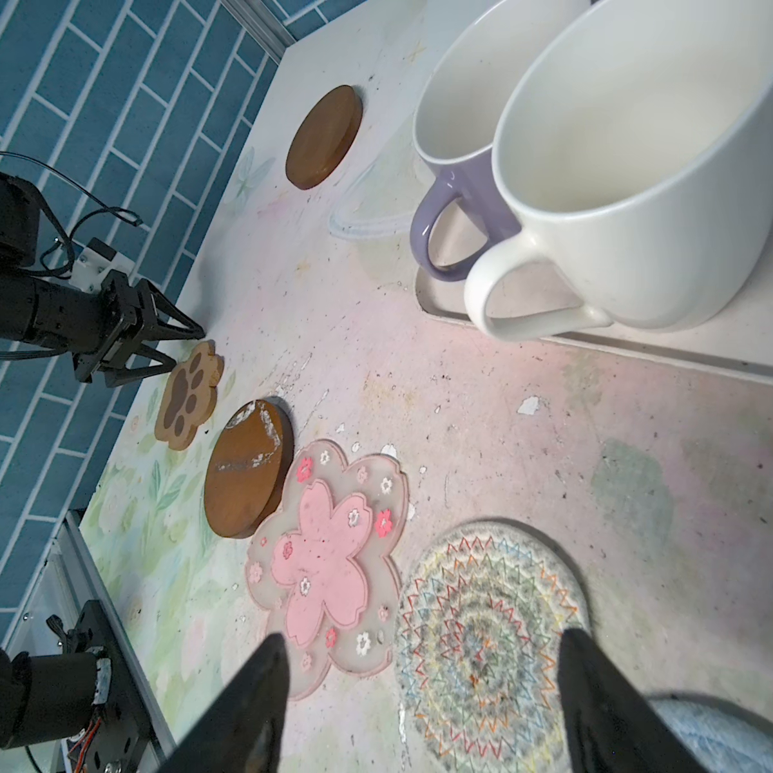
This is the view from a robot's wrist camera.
**What's the left-right and up-down distance between where the gripper is pointing and the lavender mug? Use cm.**
3.5 cm right; 13.0 cm up

**Along the gripper's pointing direction, would the lavender mug lie beyond a 11 cm advance? (yes/no)**
Yes

